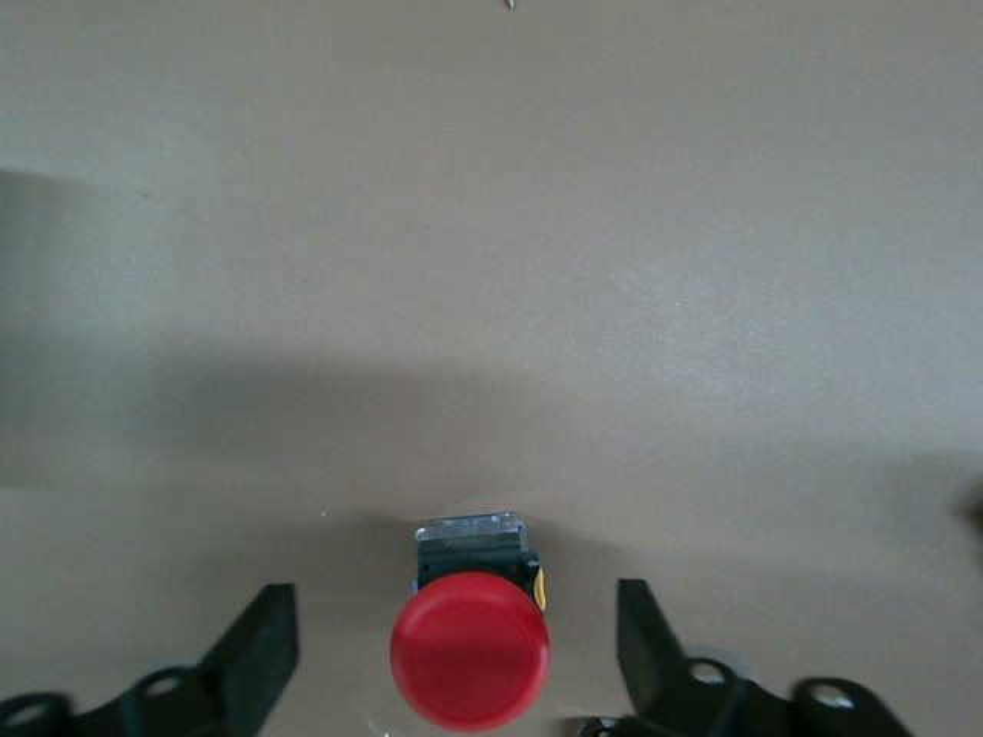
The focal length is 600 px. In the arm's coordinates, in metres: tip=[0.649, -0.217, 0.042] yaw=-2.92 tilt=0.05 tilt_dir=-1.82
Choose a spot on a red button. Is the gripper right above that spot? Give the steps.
Red button: at (469, 651)
Spot straight below the gripper: (458, 600)
Gap right in the image: about 0.003 m
Gap up in the image: about -0.002 m
Image right, in the arm's axes = (cos(yaw), sin(yaw)) = (cos(-2.92), sin(-2.92)) = (-0.976, -0.220)
Image up, in the arm's axes = (-sin(yaw), cos(yaw)) = (0.220, -0.976)
Move = gap right * image right + gap up * image up = 0.003 * (-0.976, -0.220) + (-0.002) * (0.220, -0.976) = (-0.003, 0.001) m
Goal = tip + move = (0.649, -0.217) + (-0.003, 0.001) = (0.646, -0.216) m
Distance to move = sqrt((-0.003)^2 + 0.001^2) = 0.003 m
Lined up (within 0.02 m)? 0.003 < 0.02, so yes
